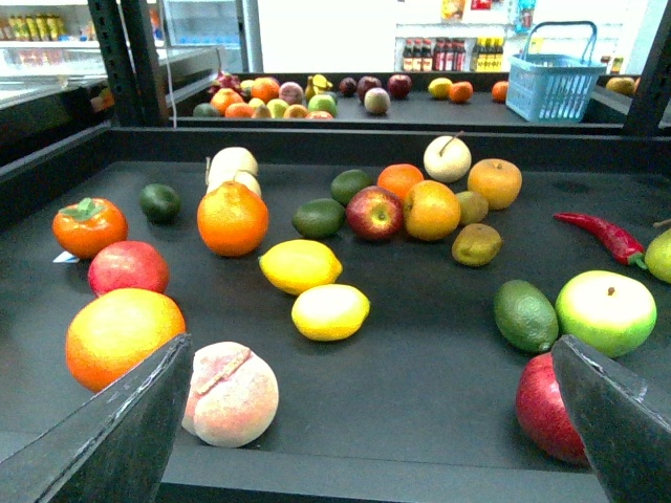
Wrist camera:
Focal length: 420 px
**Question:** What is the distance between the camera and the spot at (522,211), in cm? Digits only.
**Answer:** 72.1

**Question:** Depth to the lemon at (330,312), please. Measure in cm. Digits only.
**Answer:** 43.7

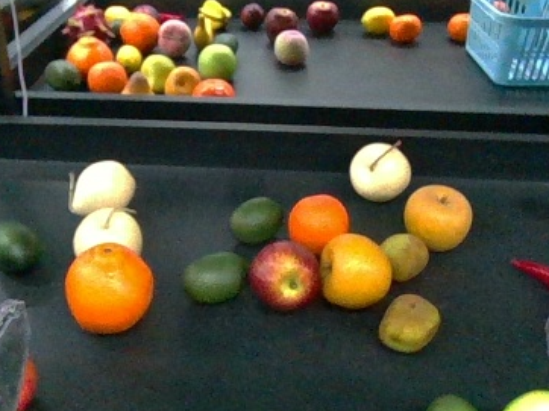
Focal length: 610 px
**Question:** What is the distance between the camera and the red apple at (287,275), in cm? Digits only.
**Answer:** 69.4

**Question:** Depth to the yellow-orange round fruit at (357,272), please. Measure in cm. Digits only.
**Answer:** 70.2

